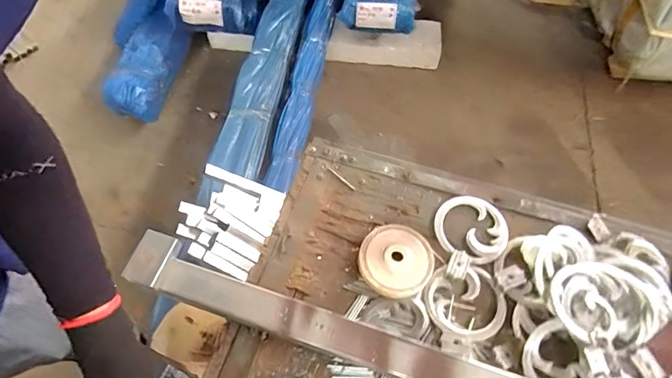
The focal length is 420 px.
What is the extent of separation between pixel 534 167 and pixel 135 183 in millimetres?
1498

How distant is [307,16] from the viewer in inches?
61.01

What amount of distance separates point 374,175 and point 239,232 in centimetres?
51.4

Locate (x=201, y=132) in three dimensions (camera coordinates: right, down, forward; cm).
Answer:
(-50.9, -21.5, 158.8)

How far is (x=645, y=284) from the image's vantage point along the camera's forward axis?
0.509m

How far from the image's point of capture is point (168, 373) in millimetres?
395

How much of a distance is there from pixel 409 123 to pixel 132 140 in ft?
3.717

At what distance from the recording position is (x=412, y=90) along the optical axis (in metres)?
1.805

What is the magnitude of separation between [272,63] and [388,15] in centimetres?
46.7

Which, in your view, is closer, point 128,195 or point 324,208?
point 324,208

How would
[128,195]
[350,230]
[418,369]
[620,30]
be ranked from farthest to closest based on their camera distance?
1. [620,30]
2. [128,195]
3. [350,230]
4. [418,369]

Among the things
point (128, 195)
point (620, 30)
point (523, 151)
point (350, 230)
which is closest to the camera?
point (350, 230)

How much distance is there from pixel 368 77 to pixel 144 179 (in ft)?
3.401

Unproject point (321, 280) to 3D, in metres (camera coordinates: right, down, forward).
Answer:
(-0.018, 0.118, 0.542)

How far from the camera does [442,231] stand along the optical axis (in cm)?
58.1

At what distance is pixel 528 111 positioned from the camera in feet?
5.645

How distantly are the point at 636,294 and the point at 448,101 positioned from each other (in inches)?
53.64

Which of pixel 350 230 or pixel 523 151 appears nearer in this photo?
pixel 350 230

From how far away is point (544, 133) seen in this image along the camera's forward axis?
1678mm

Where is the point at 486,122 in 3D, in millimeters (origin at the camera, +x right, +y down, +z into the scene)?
(616, -272, 1711)

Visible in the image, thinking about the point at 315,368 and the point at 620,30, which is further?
the point at 620,30

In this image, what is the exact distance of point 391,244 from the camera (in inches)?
21.74

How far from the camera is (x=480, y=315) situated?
53.2 cm
